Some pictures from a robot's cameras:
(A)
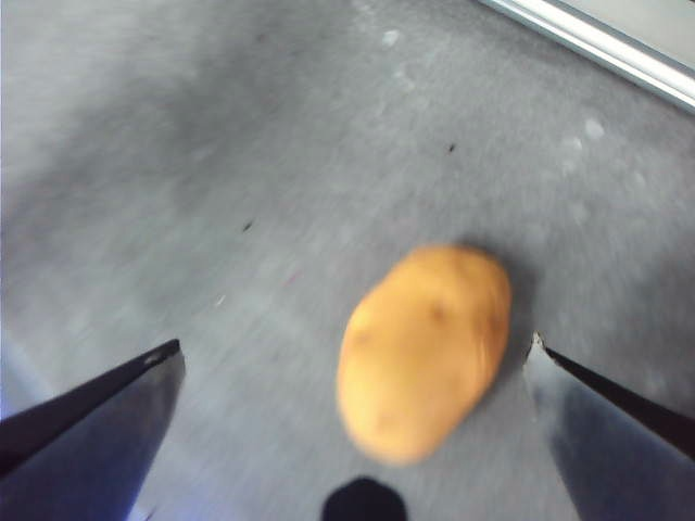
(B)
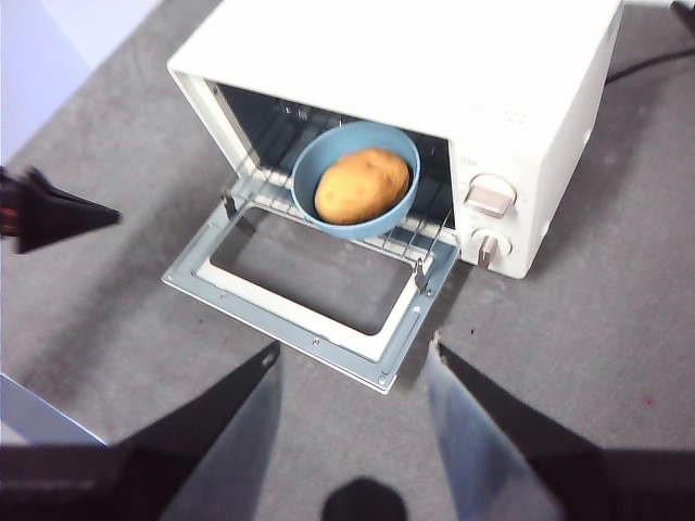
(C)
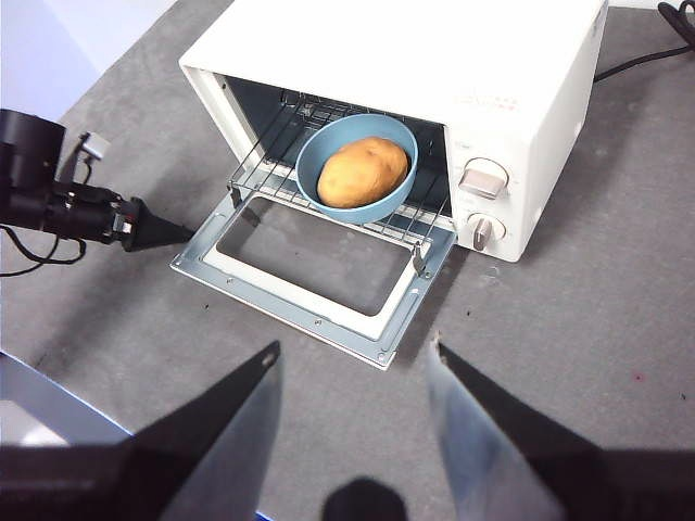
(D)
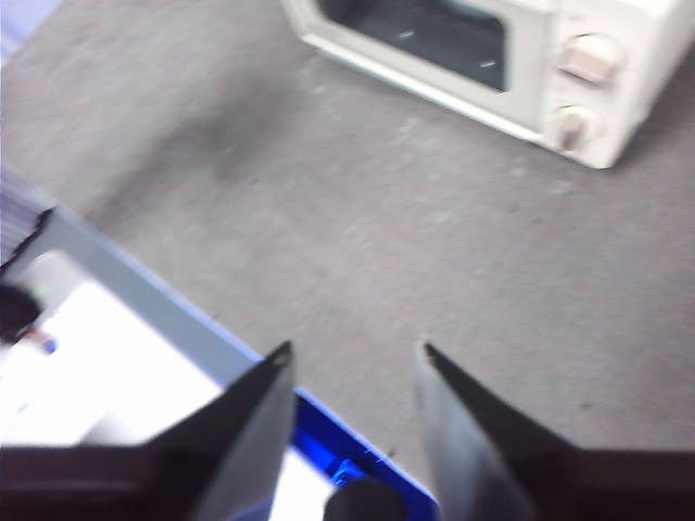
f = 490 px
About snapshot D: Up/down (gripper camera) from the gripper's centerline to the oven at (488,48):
Up
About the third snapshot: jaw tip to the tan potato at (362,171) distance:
34 centimetres
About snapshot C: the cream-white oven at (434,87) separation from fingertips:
31 centimetres
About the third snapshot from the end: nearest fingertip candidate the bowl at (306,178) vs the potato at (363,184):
The potato
